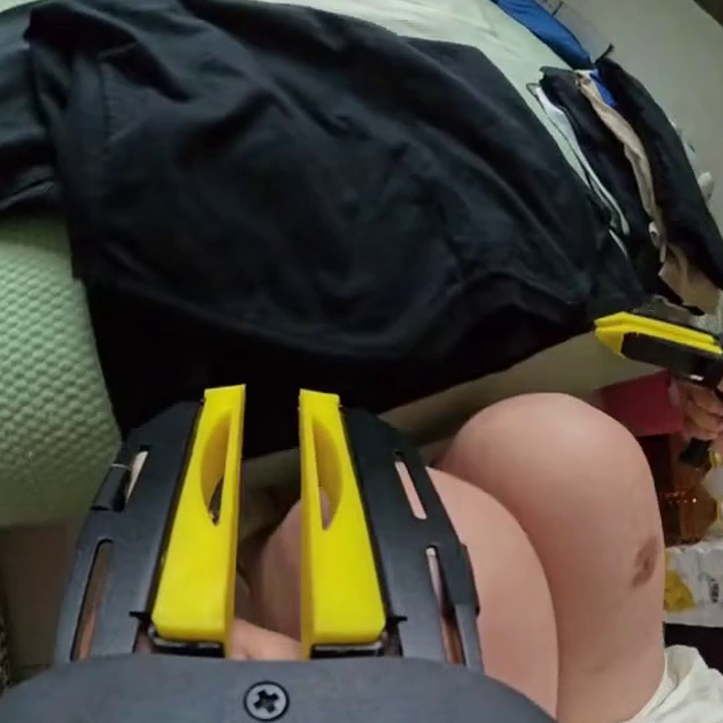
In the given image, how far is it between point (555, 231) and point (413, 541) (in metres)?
0.380

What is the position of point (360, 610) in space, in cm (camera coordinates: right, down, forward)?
(0.2, 4.6, 6.2)

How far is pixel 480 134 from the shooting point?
0.326 metres

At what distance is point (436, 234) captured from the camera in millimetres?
268

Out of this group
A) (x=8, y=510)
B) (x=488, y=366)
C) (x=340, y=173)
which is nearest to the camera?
(x=8, y=510)

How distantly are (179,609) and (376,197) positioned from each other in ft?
0.849

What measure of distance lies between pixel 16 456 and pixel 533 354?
382mm

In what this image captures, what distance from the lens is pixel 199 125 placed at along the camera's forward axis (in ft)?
0.616

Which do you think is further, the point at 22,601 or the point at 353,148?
the point at 22,601

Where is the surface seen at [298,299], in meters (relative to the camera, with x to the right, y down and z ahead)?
(-0.034, -0.035, 0.210)

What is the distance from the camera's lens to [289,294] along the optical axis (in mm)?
207

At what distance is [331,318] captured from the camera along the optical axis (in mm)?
220

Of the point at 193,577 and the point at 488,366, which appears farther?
the point at 488,366

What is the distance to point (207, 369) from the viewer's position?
186mm

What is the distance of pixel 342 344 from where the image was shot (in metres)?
0.217

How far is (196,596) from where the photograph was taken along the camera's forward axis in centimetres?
5.6

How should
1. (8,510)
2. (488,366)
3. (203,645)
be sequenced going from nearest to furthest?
1. (203,645)
2. (8,510)
3. (488,366)

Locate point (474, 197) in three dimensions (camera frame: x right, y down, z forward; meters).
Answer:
(0.097, -0.136, 0.301)

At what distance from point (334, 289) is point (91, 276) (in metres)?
0.134

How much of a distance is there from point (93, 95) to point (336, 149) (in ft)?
0.536

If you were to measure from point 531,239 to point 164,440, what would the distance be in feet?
1.119

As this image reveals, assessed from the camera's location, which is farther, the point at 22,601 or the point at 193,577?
the point at 22,601

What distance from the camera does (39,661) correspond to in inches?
12.34
